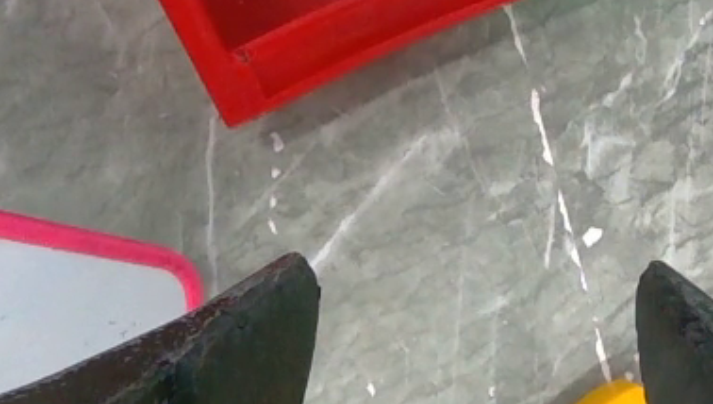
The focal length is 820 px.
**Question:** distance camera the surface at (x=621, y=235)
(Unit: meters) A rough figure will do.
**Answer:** around 0.32 meters

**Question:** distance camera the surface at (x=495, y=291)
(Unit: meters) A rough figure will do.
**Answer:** around 0.32 meters

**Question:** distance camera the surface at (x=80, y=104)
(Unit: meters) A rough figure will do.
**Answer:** around 0.30 meters

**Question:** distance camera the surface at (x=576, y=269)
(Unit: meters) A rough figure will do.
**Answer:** around 0.32 meters

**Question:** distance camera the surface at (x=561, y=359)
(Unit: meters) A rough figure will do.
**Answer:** around 0.32 meters

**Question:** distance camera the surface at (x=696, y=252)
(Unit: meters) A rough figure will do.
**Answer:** around 0.33 meters

